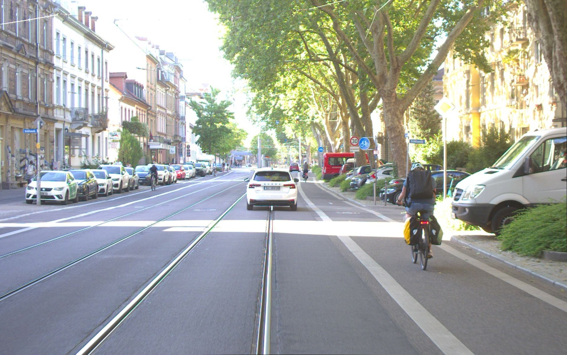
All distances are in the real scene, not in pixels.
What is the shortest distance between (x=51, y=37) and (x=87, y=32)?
43.6 feet

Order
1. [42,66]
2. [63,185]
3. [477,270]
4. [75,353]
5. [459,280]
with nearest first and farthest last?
[75,353] → [459,280] → [477,270] → [63,185] → [42,66]

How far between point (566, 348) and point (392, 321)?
1888 millimetres

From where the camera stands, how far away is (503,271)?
16.0 metres

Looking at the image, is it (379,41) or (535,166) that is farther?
(379,41)

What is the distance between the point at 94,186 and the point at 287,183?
17446 millimetres

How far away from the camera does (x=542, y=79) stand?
6546cm

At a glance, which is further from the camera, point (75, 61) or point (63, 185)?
point (75, 61)

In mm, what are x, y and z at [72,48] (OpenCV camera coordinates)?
(-15497, -9247, 74961)

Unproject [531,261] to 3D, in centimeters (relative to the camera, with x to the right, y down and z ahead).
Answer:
(414, 144, 1678)

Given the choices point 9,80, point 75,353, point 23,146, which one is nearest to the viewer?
point 75,353

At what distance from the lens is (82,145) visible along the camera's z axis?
256 feet

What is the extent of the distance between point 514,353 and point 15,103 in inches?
2025

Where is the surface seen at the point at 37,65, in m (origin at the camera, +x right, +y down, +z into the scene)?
(-15.23, -6.71, 63.18)

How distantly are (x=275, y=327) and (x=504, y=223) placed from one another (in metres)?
11.5

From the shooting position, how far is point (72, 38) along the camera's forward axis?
73.7 m

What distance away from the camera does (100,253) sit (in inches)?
701

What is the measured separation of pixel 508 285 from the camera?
14.0 m

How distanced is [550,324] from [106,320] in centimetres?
457

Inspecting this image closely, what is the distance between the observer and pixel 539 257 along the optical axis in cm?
1660

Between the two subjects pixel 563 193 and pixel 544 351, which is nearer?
pixel 544 351

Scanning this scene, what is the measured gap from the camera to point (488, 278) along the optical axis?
1485 centimetres

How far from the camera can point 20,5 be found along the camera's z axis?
193 feet
